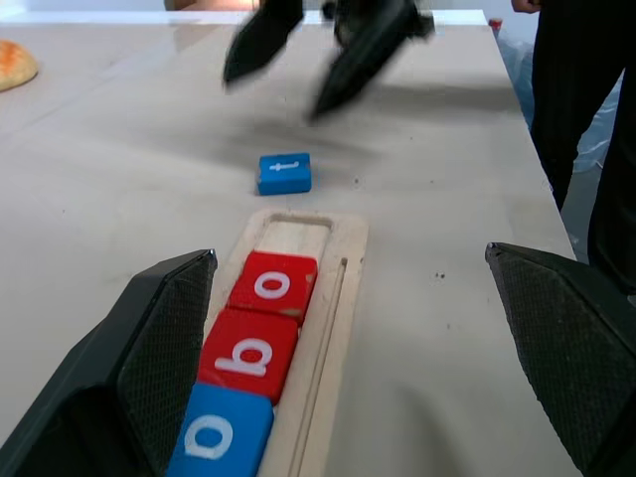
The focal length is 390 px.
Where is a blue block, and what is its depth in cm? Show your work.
Position in the image: (285, 173)
Endpoints: (258, 176), (310, 172)
Span in pixels = sqrt((310 - 258)^2 + (176 - 172)^2) = 52 px
Real span: about 3.0 cm
Depth = focal length * real span / span in pixels = 390 * 3.0 / 52 = 22.5 cm
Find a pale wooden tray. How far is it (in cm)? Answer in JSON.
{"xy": [330, 238], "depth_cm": 19.5}
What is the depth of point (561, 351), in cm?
7.2
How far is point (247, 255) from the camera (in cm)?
18.6
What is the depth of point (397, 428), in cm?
12.8
